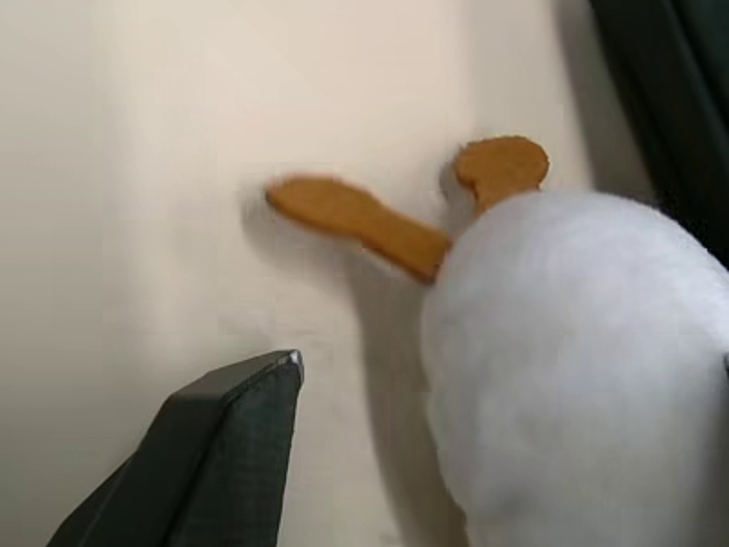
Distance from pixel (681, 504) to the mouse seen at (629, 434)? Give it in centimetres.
1.0 centimetres
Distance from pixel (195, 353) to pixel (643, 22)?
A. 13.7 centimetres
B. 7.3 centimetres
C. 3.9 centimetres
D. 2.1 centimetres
A.
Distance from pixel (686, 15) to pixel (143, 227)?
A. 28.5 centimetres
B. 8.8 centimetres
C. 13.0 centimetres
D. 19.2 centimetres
C.
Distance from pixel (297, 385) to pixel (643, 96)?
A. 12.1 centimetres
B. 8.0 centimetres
A.
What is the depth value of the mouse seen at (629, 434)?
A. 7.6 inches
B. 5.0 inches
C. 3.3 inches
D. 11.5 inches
C.
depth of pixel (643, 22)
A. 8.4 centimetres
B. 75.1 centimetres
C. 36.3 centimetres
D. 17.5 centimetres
D.
